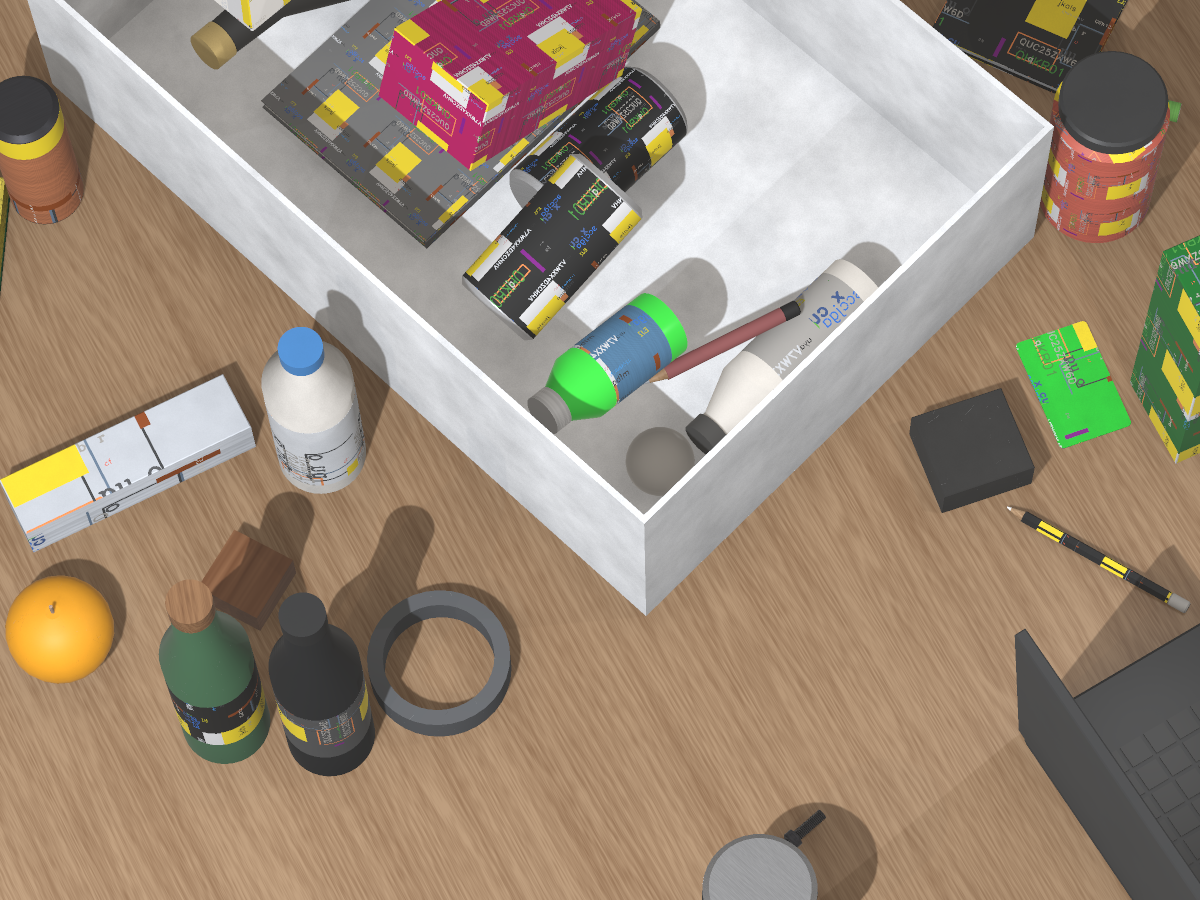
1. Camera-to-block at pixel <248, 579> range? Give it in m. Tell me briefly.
Roughly 2.79 m.
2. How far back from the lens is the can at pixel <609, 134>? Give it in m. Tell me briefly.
Close to 2.87 m.
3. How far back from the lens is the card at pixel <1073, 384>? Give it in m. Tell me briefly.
About 2.86 m.
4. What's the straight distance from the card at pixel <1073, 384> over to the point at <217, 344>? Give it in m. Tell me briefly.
Somewhere around 0.61 m.
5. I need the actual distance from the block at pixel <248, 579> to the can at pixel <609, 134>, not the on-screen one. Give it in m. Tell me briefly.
~0.41 m
